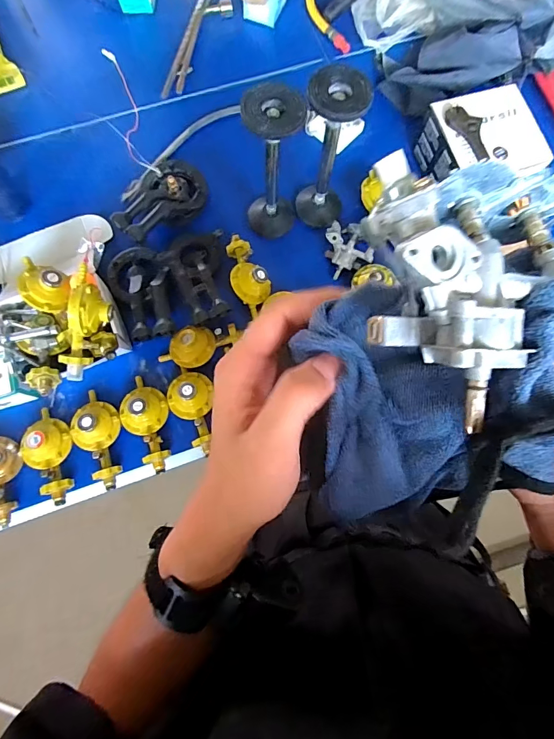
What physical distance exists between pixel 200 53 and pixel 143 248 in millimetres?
528

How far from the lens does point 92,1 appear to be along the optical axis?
0.995m

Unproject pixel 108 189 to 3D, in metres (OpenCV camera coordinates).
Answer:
(-0.385, -0.409, 0.912)

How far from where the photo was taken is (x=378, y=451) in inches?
8.21

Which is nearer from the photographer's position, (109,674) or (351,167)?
(109,674)

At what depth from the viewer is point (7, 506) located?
678 millimetres

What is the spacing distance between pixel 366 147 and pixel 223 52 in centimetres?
41.7

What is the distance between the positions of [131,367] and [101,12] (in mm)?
926

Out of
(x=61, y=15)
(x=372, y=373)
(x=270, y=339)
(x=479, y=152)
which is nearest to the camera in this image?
(x=372, y=373)

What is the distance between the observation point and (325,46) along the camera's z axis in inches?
37.72

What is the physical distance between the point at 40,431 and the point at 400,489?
0.650 m

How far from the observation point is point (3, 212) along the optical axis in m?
0.820

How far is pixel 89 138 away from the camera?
0.828m

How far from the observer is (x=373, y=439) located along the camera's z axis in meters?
0.205

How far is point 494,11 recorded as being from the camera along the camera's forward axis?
80.5cm

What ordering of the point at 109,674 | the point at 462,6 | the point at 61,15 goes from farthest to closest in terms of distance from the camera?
the point at 61,15
the point at 462,6
the point at 109,674

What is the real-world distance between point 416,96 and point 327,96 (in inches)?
17.29

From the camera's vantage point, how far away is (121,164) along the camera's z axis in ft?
2.894

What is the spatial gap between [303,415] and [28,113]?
106.2 cm

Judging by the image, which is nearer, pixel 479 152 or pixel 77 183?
pixel 479 152

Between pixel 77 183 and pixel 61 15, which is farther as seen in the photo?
pixel 61 15

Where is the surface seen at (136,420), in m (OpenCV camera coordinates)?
(-0.244, 0.089, 0.694)

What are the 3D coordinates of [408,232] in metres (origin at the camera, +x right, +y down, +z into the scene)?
(0.049, -0.051, 0.150)
